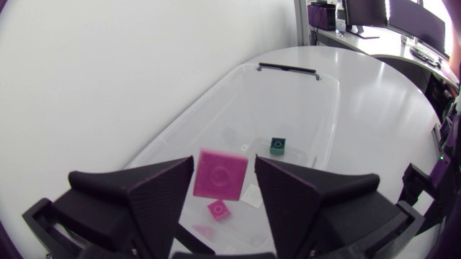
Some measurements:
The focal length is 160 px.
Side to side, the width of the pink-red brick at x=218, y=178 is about 3.0 cm.
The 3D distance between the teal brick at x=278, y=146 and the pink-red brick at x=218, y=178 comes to 26.2 cm.
